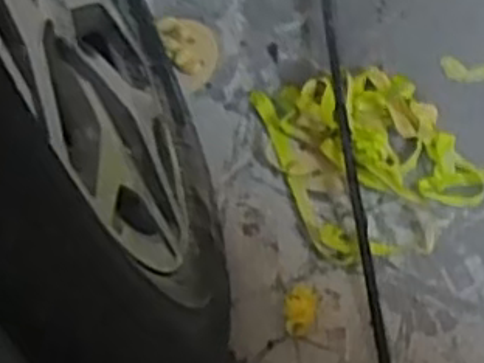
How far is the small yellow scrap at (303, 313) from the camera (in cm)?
86.5
